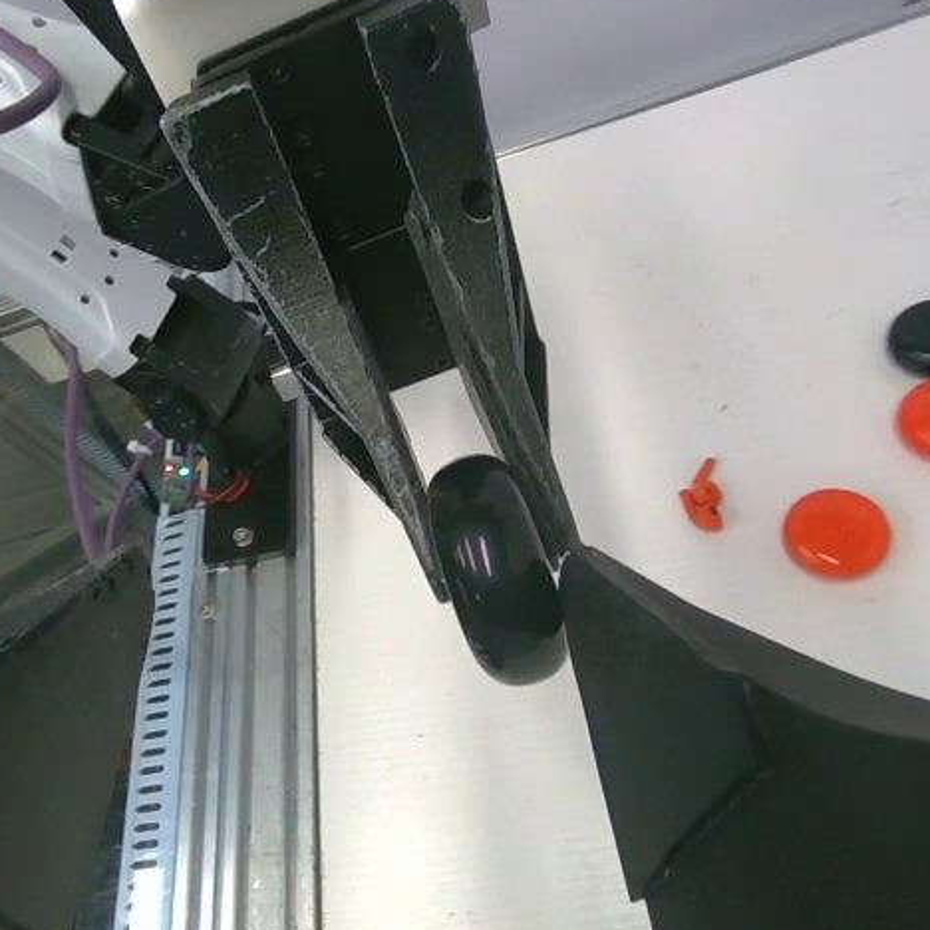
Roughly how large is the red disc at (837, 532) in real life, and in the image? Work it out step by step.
Real size ~ 4.7 cm
Edges: (837, 489), (837, 577)
Size in the image = 577 - 489 = 88 px
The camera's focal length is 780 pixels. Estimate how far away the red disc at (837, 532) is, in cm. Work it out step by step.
Distance from the camera = focal length * real size / size in the image = 780 * 4.7 / 88 = 41.7 cm
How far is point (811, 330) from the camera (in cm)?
46.9
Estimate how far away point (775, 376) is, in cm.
46.3
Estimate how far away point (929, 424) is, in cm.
40.2
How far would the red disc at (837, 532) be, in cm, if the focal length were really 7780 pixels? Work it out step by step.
Distance from the camera = focal length * real size / size in the image = 7780 * 4.7 / 88 = 415.5 cm
